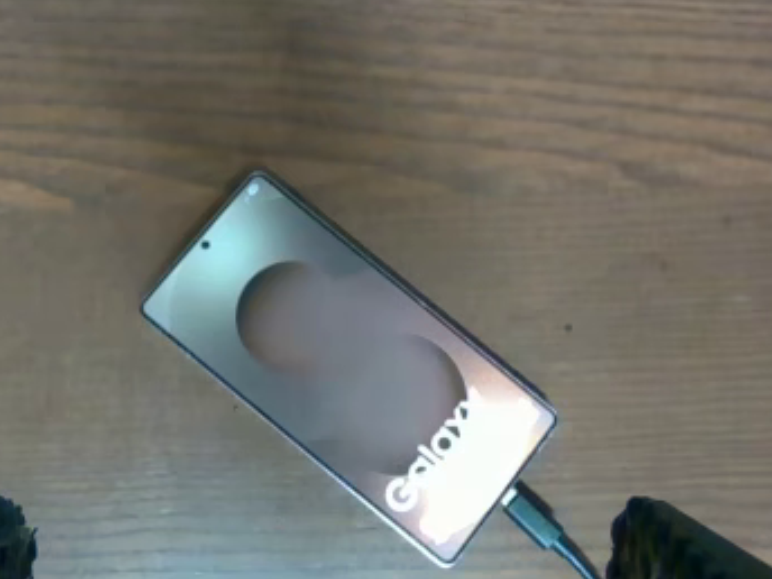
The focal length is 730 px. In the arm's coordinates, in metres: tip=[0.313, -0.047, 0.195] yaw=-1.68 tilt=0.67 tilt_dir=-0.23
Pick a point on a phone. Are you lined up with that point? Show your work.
Phone: at (313, 331)
Spot straight below the gripper: (274, 470)
Gap right in the image ~ 0.014 m
Gap up in the image ~ 0.055 m
Image right, in the arm's axes = (cos(yaw), sin(yaw)) = (cos(-1.68), sin(-1.68)) = (-0.109, -0.994)
Image up, in the arm's axes = (-sin(yaw), cos(yaw)) = (0.994, -0.109)
Move = gap right * image right + gap up * image up = 0.014 * (-0.109, -0.994) + 0.055 * (0.994, -0.109) = (0.053, -0.020) m
Target = tip + move = (0.313, -0.047) + (0.053, -0.020) = (0.366, -0.067) m
Distance to move = sqrt(0.053**2 + (-0.020)**2) = 0.057 m
Lined up (within 0.02 m)? 0.057 >= 0.02, so no
